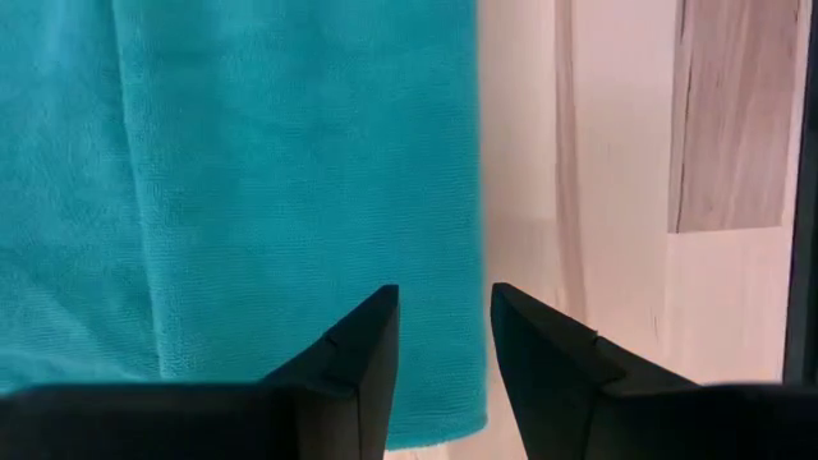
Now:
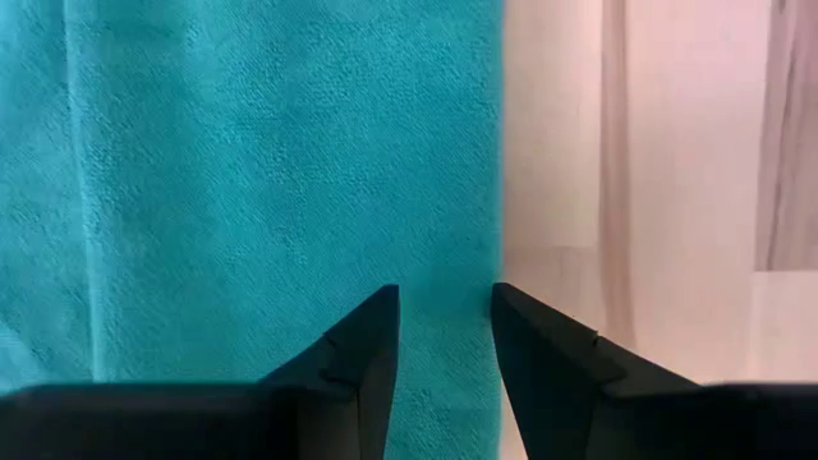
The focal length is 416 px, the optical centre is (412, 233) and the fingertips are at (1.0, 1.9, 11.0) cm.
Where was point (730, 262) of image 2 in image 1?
[651, 227]
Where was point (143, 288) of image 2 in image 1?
[192, 275]
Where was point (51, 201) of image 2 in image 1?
[99, 199]
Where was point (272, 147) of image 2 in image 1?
[296, 153]
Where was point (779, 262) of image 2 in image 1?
[684, 226]
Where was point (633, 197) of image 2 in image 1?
[580, 178]
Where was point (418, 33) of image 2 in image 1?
[412, 59]
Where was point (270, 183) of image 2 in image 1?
[294, 182]
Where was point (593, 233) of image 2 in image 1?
[552, 207]
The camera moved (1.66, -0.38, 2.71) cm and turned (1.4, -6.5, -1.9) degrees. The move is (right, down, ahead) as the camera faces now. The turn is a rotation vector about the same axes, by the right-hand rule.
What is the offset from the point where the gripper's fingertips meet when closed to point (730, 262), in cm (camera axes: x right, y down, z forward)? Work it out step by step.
Match in image 1: (651, 227)
Lens distortion: small
Corrected for the turn = (651, 227) rotated by (-1.4, 6.5, 1.9) degrees = (718, 246)
Disparity in y = 246 - 262 = -16 px
Pixels from centre = 246 - 233 = 13 px
Depth = (focal length * move down - pixels from centre * move ahead) / disparity = (416 * (-0.38) - 13 * 2.71) / (-16) = (-158.08 - 35.23) / (-16) = -193.31 / (-16) = 12.1 cm
Right of the camera ~ 9.4 cm
Down from the camera ~ 0.8 cm
From the fingertips = (right, down, depth) - fingertips = (9.4, 0.8, 12.1) - (1.0, 1.9, 11.0) = (8.4, -1.1, 1.1) cm
Between the fingers? no
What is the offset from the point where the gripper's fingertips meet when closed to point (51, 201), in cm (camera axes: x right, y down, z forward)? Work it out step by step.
Match in image 1: (99, 199)
Lens distortion: small
Corrected for the turn = (99, 199) rotated by (-1.4, 6.5, 1.9) degrees = (169, 202)
Disparity in x = 169 - 51 = 118 px
Pixels from centre = 169 - 412 = -243 px
Depth = (focal length * move right - pixels from centre * move ahead) / disparity = (416 * 1.66 - (-243) * 2.71) / 118 = (690.56 - (-658.53)) / 118 = 1349.09 / 118 = 11.4 cm
Right of the camera ~ -10.1 cm
Down from the camera ~ -0.9 cm
From the fingertips = (right, down, depth) - fingertips = (-10.1, -0.9, 11.4) - (1.0, 1.9, 11.0) = (-11.1, -2.8, 0.4) cm
Between the fingers? no
